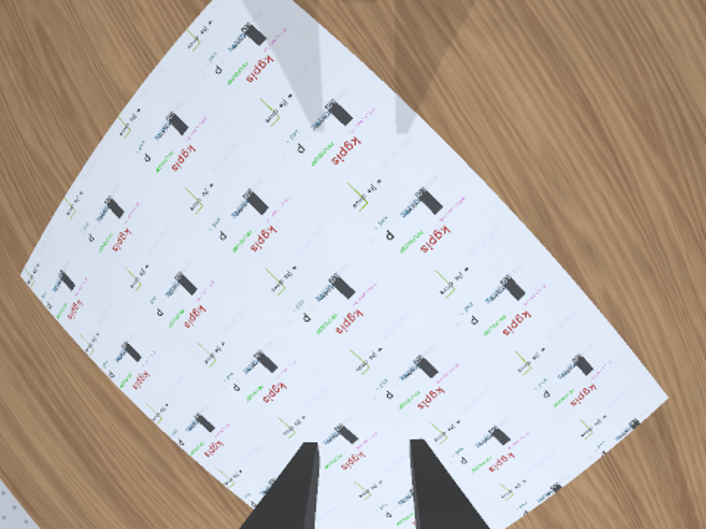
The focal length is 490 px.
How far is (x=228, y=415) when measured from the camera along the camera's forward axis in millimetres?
239

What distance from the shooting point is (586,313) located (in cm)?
20.6

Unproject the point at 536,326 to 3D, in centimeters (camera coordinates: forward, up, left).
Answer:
(21.1, -2.9, -8.3)

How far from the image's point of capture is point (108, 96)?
0.695 feet

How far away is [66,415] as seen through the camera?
256mm

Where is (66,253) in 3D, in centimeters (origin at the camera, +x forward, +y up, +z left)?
(23.2, 0.6, 15.4)

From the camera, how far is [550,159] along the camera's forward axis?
195mm

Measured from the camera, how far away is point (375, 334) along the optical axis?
0.220 metres

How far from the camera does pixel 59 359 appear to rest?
24.8cm

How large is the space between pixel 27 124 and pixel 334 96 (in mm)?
173

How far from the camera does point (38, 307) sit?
0.242 m

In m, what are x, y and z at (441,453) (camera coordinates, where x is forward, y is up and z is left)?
(0.230, -0.095, -0.044)

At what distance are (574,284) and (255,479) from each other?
193 mm

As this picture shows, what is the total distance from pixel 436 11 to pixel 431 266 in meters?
0.112

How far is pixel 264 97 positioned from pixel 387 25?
0.062 metres

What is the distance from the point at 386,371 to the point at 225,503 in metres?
0.130

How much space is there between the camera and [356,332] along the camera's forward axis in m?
0.221

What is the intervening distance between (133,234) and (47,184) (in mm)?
62
